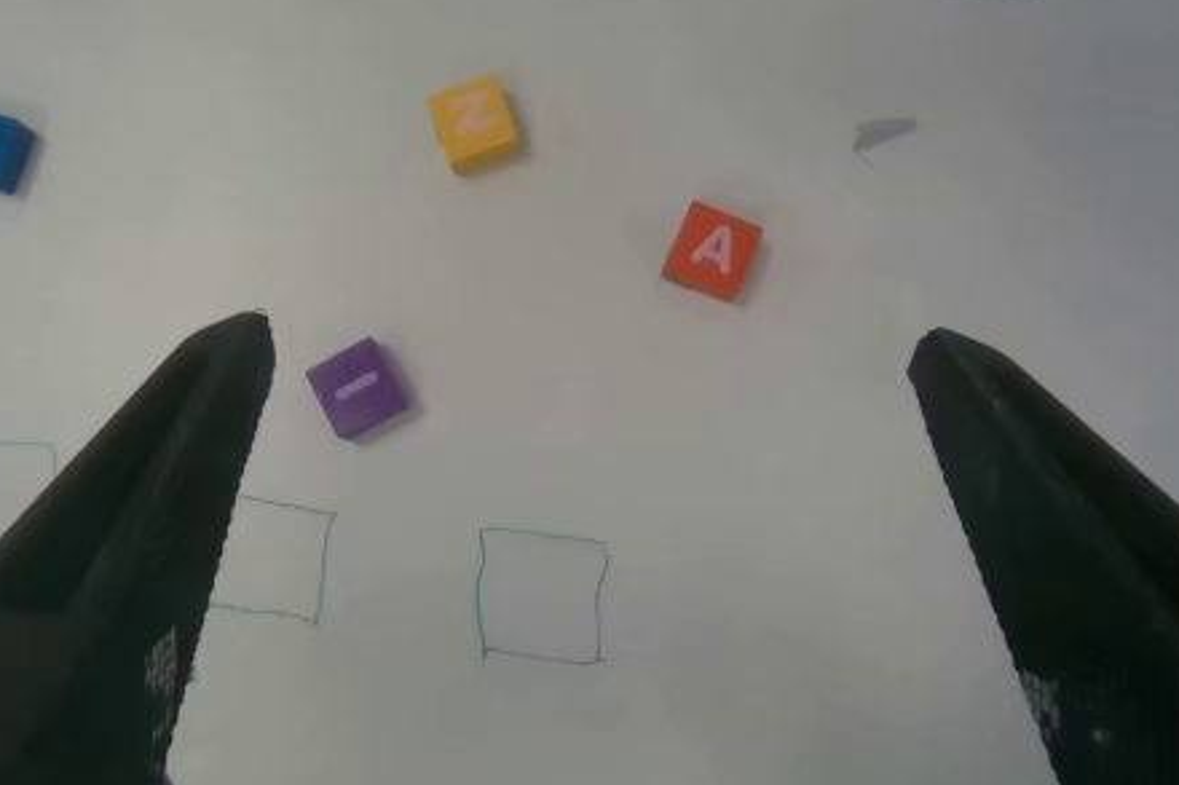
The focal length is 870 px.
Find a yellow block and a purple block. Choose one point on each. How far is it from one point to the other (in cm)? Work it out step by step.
Yellow block: at (472, 113), depth ≈ 34.8 cm
Purple block: at (355, 381), depth ≈ 33.7 cm
Offset across the image ≈ 11.6 cm
Depth offset = 34.8 − 33.7 = 1.1 cm
Distance = √(offset across the image² + depth offset²) = √(11.6² + 1.1²) = 11.7 cm
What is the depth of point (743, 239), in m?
0.340
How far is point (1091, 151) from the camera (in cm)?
35.5
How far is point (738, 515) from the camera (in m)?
0.342
